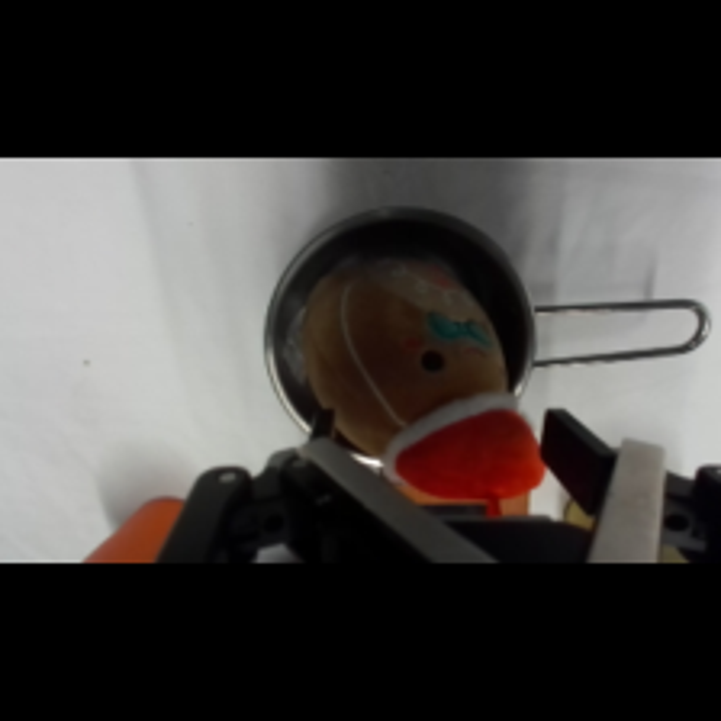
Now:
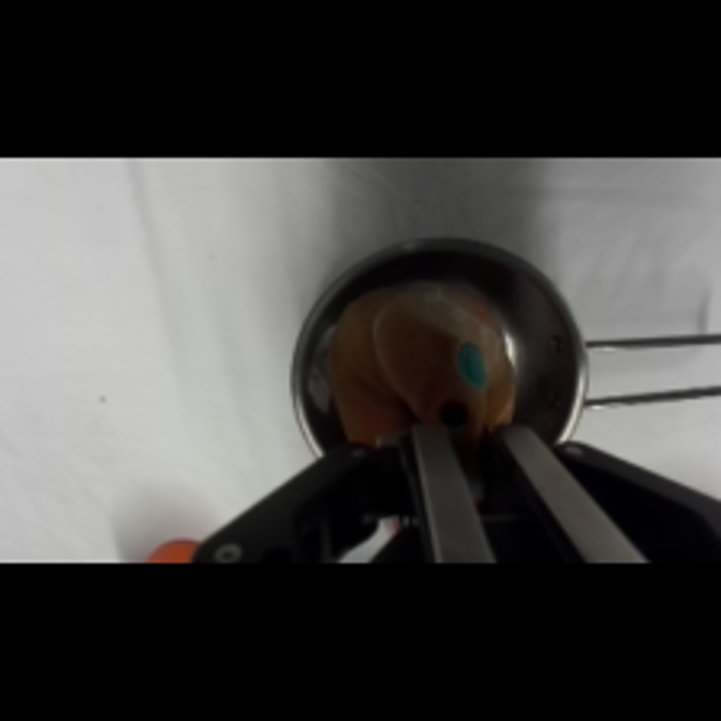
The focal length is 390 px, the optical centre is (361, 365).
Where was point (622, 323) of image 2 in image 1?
[576, 291]
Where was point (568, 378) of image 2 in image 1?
[520, 339]
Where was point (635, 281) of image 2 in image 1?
[589, 251]
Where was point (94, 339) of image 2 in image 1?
[75, 304]
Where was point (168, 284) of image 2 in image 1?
[146, 250]
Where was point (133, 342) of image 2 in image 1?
[113, 307]
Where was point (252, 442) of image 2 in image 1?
[231, 404]
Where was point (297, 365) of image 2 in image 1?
[270, 326]
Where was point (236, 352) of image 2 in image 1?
[214, 317]
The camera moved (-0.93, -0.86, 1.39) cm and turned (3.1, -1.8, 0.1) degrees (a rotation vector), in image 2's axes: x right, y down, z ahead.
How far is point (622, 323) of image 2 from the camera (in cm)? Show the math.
Match in image 1: (576, 291)
Lens distortion: small
Without the rotation = (576, 291) rotated by (-3.1, 1.8, -0.1) degrees = (590, 311)
Disparity in x = 590 - 622 = -32 px
Pixels from centre = 590 - 361 = 229 px
Depth = (focal length × move right - pixels from centre × move ahead) / disparity = (390 × (-0.93) - 229 × 1.39) / (-32) = (-362.7 - 318.31) / (-32) = -681.01 / (-32) = 21.3 cm
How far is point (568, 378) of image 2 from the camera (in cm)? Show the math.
Match in image 1: (520, 339)
Lens distortion: small
Without the rotation = (520, 339) rotated by (-3.1, 1.8, -0.1) degrees = (534, 360)
Disparity in x = 534 - 568 = -34 px
Pixels from centre = 534 - 361 = 173 px
Depth = (focal length × move right - pixels from centre × move ahead) / disparity = (390 × (-0.93) - 173 × 1.39) / (-34) = (-362.7 - 240.47) / (-34) = -603.17 / (-34) = 17.7 cm
